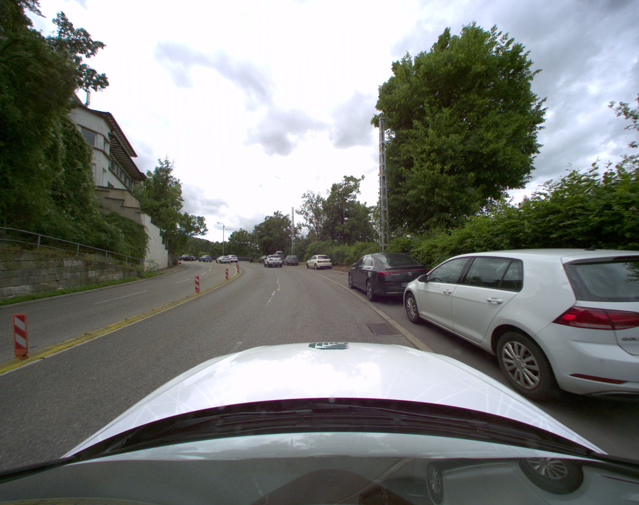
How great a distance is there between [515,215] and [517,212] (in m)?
0.29

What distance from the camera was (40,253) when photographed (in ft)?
34.8

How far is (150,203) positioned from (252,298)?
31998 millimetres

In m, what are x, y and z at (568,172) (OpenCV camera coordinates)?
(4.20, -1.33, 3.97)

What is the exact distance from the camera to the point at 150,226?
75.0ft

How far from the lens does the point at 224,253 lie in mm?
71867

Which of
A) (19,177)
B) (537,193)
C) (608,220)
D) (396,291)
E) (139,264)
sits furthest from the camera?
(139,264)

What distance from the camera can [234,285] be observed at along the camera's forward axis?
1268 centimetres

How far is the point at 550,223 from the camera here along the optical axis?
3.98 metres

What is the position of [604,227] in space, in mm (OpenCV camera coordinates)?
(3882, -342, 3204)

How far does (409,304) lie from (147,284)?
53.1 ft

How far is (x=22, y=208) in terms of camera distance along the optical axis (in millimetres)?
11501

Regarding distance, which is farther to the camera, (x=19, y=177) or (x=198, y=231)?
(x=198, y=231)

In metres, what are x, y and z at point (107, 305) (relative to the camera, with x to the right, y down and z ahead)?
(-7.05, 1.75, 8.27)

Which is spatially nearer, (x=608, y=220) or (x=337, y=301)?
(x=608, y=220)

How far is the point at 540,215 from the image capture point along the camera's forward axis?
428 cm

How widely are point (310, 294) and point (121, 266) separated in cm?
1413

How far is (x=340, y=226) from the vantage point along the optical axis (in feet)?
92.0

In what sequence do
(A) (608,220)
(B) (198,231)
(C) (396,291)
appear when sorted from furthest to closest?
(B) (198,231)
(C) (396,291)
(A) (608,220)

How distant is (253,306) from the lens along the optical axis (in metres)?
7.27

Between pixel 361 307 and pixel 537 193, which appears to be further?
pixel 361 307

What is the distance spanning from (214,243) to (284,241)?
41277 millimetres

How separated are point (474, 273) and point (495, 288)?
0.52m
